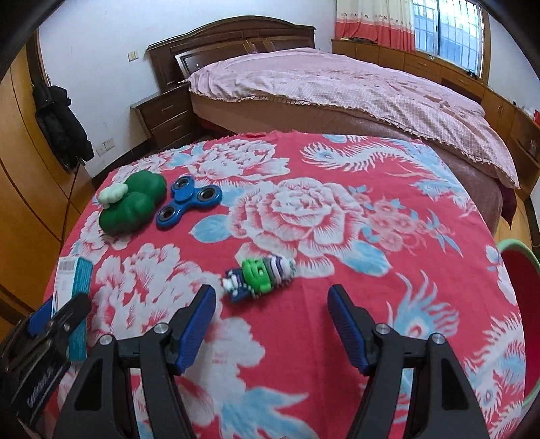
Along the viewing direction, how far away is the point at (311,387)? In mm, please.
94 mm
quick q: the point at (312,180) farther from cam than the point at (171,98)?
no
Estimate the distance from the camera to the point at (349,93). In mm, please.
593 mm
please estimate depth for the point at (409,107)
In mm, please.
474 mm
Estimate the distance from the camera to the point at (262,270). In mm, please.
126 mm
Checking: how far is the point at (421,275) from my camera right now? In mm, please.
125 mm
